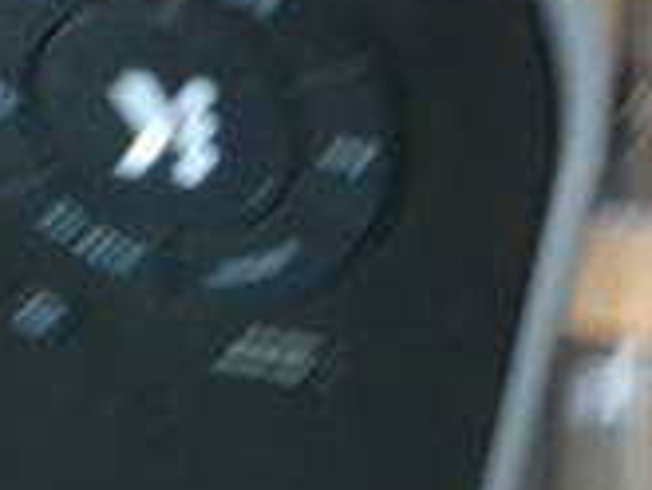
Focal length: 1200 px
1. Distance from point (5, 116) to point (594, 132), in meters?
0.083 m
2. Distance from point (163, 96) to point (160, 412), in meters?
0.068 m
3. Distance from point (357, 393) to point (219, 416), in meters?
0.027 m
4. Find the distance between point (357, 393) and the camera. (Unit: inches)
7.8 in
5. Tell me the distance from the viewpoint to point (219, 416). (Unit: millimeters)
209 mm
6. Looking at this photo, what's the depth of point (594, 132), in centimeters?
15.9 cm
